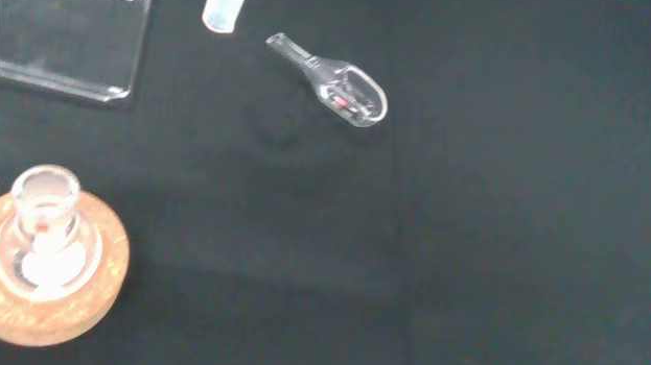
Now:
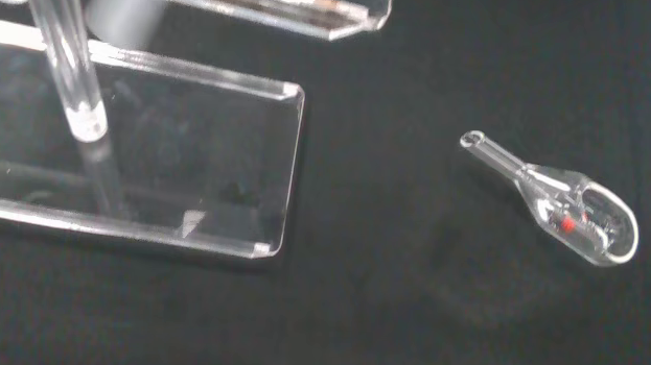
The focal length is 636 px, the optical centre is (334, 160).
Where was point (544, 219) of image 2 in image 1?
[324, 97]
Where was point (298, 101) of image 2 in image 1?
[145, 0]
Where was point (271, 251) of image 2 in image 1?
[120, 94]
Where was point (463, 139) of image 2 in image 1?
[269, 38]
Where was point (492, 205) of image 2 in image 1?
[289, 85]
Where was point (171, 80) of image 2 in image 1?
out of view
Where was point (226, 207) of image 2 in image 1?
[87, 64]
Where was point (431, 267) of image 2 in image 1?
[242, 119]
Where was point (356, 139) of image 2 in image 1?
[190, 32]
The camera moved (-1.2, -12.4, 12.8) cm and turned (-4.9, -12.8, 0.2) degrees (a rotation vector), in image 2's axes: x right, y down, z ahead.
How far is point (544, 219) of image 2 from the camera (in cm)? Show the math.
Same point in image 1: (324, 97)
Lens distortion: small
Without the rotation = (324, 97) rotated by (4.9, 12.8, -0.2) degrees = (469, 39)
Disparity in y = 39 − 219 = -180 px
Pixels from centre = 39 − 160 = -121 px
Depth = (focal length × move down − pixels from centre × move ahead) ÷ disparity = (636 × (-12.4) − (-121) × 12.8) ÷ (-180) = (-7886.4 − (-1548.8)) ÷ (-180) = -6337.6 ÷ (-180) = 35.2 cm
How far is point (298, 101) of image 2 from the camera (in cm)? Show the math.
Same point in image 1: (145, 0)
Lens distortion: small
Without the rotation = (145, 0) rotated by (4.9, 12.8, -0.2) degrees = (289, -51)
Disparity in y = -51 − 101 = -152 px
Pixels from centre = -51 − 160 = -211 px
Depth = (focal length × move down − pixels from centre × move ahead) ÷ disparity = (636 × (-12.4) − (-211) × 12.8) ÷ (-152) = (-7886.4 − (-2700.8)) ÷ (-152) = -5185.6 ÷ (-152) = 34.1 cm
